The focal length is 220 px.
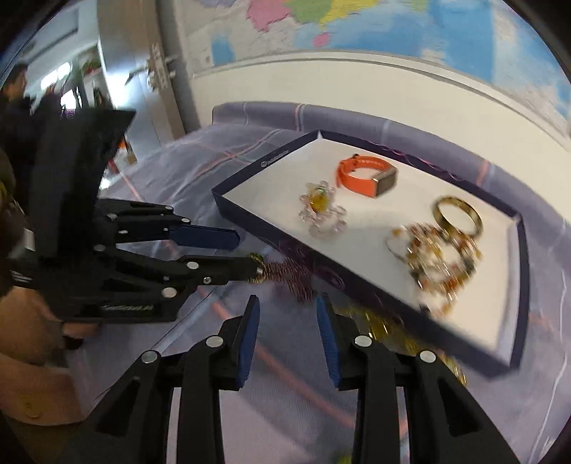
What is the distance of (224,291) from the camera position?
16.5 cm

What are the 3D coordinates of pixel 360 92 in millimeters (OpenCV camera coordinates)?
(120, -251, 277)

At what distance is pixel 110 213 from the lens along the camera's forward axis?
0.125 metres

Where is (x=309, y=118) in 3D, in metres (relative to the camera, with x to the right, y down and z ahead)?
(0.042, -0.236, 0.351)

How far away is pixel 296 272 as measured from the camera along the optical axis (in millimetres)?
167

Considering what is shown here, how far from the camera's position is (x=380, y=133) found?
0.283 metres

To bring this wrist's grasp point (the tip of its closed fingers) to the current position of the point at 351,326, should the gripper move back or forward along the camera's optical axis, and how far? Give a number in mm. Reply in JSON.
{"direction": "back", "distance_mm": 40}

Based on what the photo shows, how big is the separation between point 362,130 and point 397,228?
0.208 metres

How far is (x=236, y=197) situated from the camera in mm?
219

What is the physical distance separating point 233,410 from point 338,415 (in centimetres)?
6.4

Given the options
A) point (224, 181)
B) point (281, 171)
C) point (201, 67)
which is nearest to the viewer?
point (224, 181)

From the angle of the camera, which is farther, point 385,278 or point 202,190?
point 202,190

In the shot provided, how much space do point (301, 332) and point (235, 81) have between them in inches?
22.76

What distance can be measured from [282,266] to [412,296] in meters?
0.104

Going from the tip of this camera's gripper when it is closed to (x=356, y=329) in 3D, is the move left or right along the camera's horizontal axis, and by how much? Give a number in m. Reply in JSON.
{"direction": "right", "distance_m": 0.029}

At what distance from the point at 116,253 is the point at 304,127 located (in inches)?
15.08

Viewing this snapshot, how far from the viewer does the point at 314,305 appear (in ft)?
0.492

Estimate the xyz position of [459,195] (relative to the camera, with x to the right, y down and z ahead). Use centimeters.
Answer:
(19.9, -5.9, 18.9)

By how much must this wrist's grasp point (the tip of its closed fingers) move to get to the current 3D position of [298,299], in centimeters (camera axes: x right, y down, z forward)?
(0.7, 0.1, 2.5)

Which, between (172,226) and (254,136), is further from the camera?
(254,136)

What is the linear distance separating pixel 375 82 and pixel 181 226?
0.337m

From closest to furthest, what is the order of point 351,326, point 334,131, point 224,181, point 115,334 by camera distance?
point 351,326
point 115,334
point 224,181
point 334,131

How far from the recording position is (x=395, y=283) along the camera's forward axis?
0.491ft

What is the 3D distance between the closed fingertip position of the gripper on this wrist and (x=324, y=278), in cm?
4.1

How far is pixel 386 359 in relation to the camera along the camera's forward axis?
6.4cm

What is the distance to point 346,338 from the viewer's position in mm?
81

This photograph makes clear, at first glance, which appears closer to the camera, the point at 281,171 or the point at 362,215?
the point at 362,215
